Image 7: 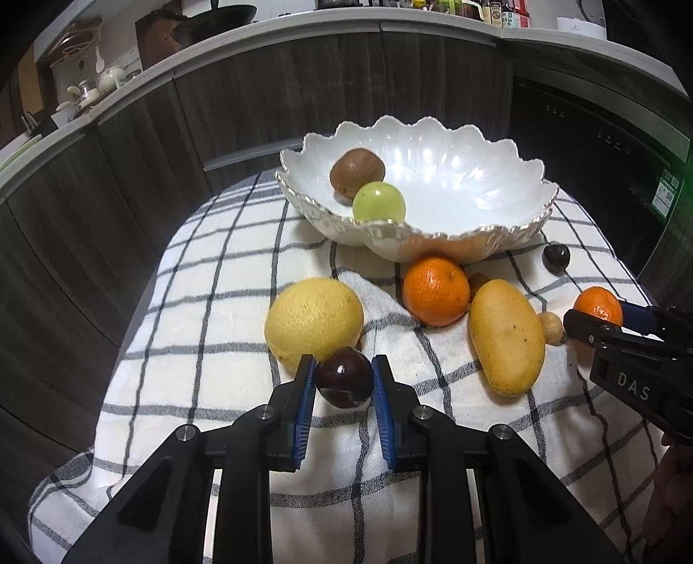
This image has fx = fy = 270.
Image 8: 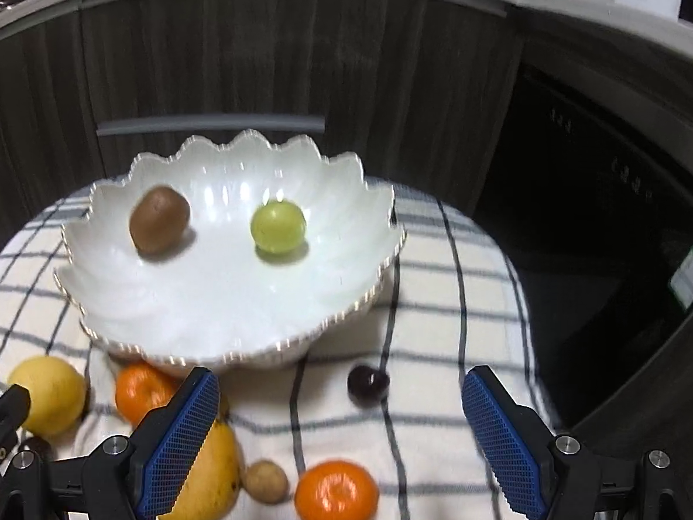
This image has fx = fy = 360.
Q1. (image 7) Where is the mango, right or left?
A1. right

